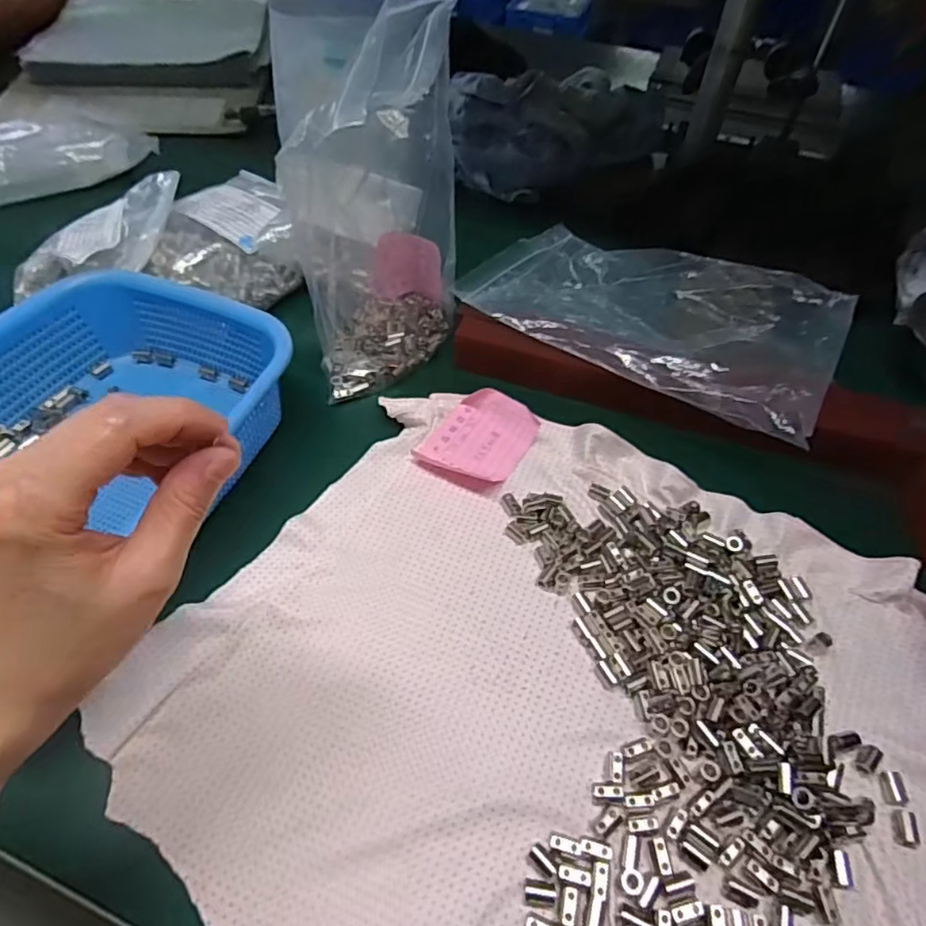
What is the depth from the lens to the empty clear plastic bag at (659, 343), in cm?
49.2
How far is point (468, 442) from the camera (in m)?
0.425
